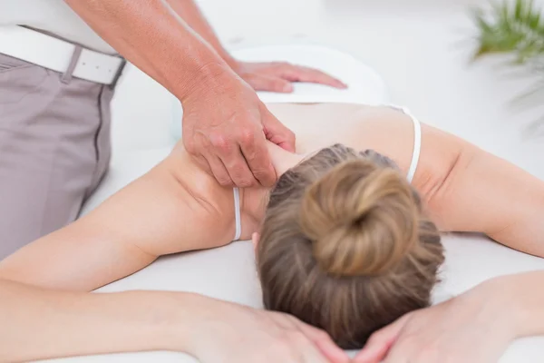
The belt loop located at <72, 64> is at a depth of 43.5 in.
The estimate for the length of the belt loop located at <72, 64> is 2.0 in.
